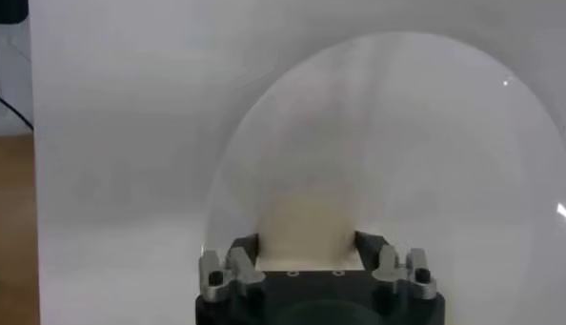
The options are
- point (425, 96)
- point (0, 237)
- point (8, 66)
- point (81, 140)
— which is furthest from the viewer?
point (0, 237)

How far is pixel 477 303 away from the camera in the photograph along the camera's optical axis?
0.263 meters

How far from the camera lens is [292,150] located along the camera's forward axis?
239 mm

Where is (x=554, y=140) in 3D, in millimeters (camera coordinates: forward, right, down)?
(264, 238, -19)

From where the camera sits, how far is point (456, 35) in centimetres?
25.9

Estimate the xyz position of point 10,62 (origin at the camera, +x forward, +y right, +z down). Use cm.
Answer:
(66.2, -55.7, -20.4)

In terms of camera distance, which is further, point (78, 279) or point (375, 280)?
point (78, 279)

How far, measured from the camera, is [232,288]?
149mm

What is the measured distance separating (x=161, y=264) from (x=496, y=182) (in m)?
0.282

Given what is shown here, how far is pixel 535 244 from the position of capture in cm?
26.9

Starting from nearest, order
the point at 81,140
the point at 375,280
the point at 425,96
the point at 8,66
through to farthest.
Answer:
the point at 375,280, the point at 81,140, the point at 425,96, the point at 8,66

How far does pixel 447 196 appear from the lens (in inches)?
10.14

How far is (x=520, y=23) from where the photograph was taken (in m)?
0.266

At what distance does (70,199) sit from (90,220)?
0.020 metres

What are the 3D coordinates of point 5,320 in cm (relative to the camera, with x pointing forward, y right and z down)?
(88.2, -76.9, 43.8)

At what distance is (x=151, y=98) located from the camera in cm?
22.9

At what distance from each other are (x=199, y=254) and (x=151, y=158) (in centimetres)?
7.9

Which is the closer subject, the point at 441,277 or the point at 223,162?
the point at 223,162

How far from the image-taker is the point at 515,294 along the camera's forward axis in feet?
0.878

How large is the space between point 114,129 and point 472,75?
0.279 meters

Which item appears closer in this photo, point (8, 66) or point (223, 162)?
point (223, 162)

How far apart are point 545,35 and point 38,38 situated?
40.2cm

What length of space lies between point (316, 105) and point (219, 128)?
0.075 meters
